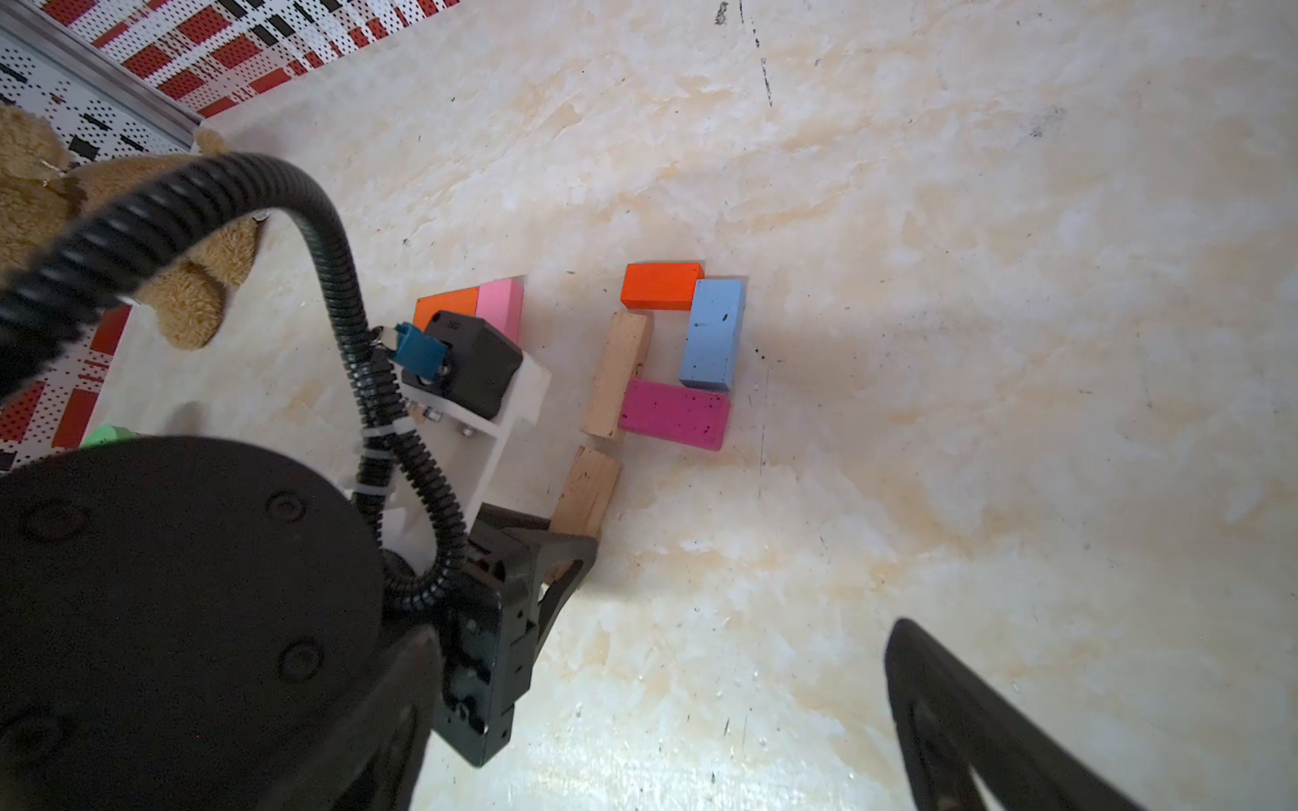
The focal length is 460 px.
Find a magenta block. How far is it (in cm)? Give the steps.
Pixel: (670, 415)
Edge pixels: (624, 401), (727, 424)
Apparent size = sqrt((727 - 624)^2 + (424 - 401)^2) = 106 px
True size ≈ 6.2 cm
Depth = focal length * true size / apparent size = 460 * 6.2 / 106 = 26.9 cm
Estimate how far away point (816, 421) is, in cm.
24.5
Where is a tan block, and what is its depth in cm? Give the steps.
Pixel: (618, 376)
Edge pixels: (598, 437), (636, 313)
Apparent size = sqrt((636 - 598)^2 + (437 - 313)^2) = 130 px
True size ≈ 7.6 cm
Depth = focal length * true size / apparent size = 460 * 7.6 / 130 = 26.9 cm
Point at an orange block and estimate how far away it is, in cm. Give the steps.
Pixel: (661, 284)
Edge pixels: (622, 286), (695, 286)
Apparent size = 695 - 622 = 73 px
True size ≈ 4.8 cm
Depth = focal length * true size / apparent size = 460 * 4.8 / 73 = 30.2 cm
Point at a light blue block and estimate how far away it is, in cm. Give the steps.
Pixel: (713, 334)
Edge pixels: (704, 390), (723, 277)
Apparent size = sqrt((723 - 704)^2 + (390 - 277)^2) = 115 px
True size ≈ 6.5 cm
Depth = focal length * true size / apparent size = 460 * 6.5 / 115 = 26.0 cm
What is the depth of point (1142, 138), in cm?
22.8
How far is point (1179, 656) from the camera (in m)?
0.175
